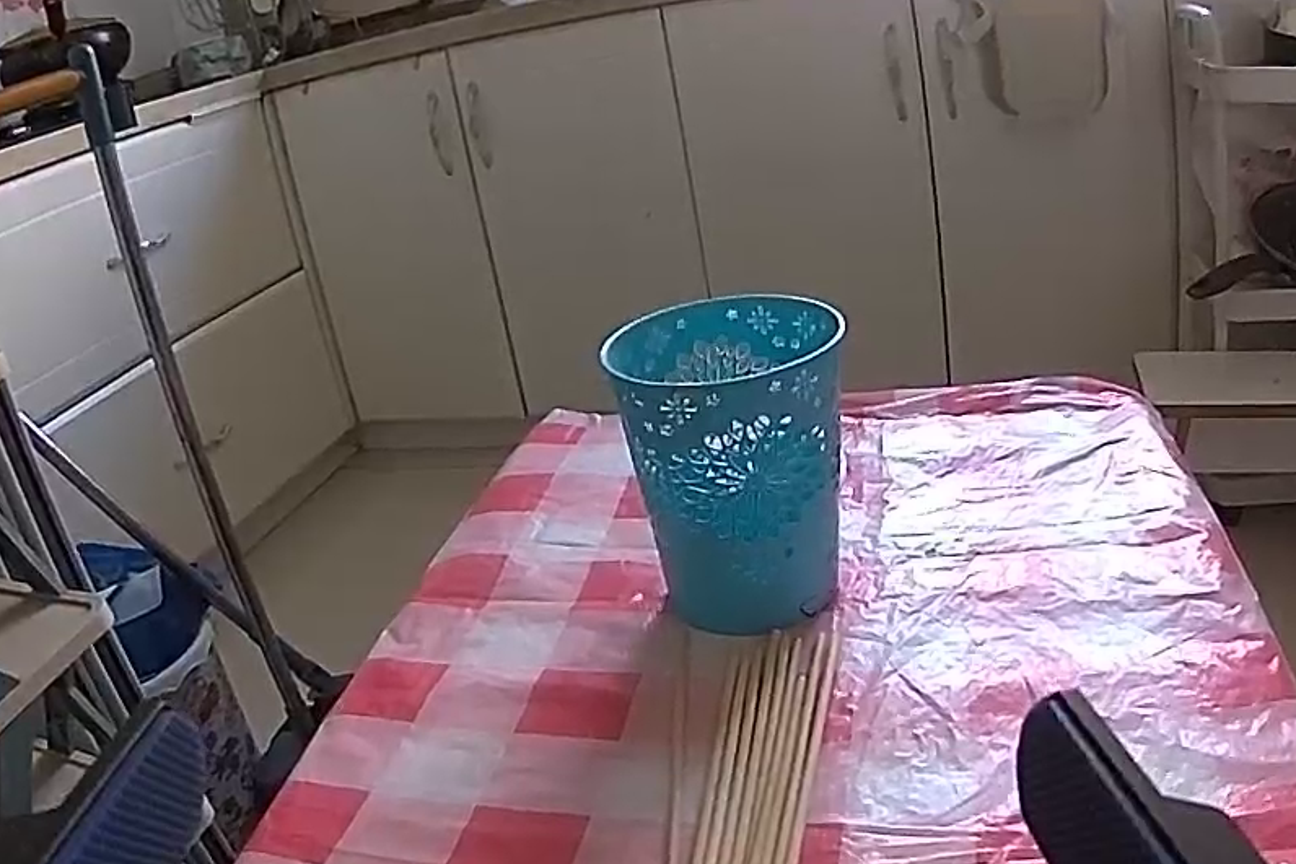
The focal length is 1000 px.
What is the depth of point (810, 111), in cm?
141.3
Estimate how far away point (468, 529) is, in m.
0.716
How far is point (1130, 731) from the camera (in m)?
0.407
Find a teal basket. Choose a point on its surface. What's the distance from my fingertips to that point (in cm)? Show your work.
Where the fingertips would meet: at (617, 708), depth ≈ 12.9 cm
Teal basket: at (726, 389), depth ≈ 47.6 cm
Forward = object depth - fingertip depth = 47.6 - 12.9 = 34.7 cm
Right of the fingertips ≈ 5.5 cm
Down from the fingertips ≈ -5.7 cm
Distance = √(forward² + right² + down²) = √(34.7² + 5.5² + (-5.7)²) = 35.6 cm
